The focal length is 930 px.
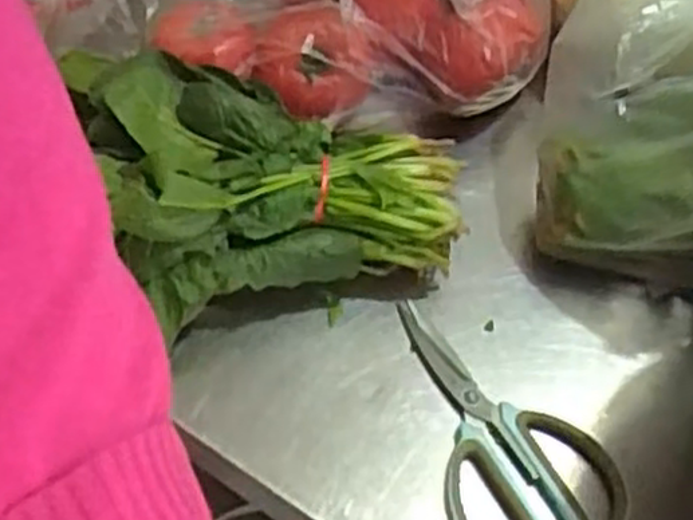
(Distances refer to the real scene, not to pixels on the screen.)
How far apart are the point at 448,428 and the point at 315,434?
0.271ft

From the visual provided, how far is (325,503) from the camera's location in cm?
56.2

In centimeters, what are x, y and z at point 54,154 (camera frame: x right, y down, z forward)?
(-7.1, -2.6, 22.2)

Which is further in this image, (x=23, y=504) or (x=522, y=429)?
(x=522, y=429)

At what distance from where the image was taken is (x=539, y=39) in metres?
0.68

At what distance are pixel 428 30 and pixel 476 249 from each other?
16.2 cm

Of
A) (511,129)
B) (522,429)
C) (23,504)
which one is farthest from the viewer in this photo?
(511,129)

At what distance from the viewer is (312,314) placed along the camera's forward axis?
0.64 m

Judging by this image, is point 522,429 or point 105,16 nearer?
point 522,429

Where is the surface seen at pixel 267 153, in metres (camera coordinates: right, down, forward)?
(-0.052, -0.070, 0.602)

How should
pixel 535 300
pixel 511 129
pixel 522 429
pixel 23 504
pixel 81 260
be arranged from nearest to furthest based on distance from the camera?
pixel 23 504 < pixel 81 260 < pixel 522 429 < pixel 535 300 < pixel 511 129

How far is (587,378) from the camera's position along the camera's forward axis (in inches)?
24.64

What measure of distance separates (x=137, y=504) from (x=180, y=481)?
17 millimetres

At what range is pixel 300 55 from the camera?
25.95 inches

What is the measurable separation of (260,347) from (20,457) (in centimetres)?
41.9

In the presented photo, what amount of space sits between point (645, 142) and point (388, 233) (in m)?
0.17

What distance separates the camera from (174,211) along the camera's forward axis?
0.55m

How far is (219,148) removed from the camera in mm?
605

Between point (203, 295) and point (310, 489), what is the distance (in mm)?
135

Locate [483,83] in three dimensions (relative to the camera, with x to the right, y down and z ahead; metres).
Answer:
(0.097, -0.127, 0.674)

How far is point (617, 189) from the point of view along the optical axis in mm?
603

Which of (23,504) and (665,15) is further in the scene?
(665,15)

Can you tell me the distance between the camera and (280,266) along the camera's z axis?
23.39 inches
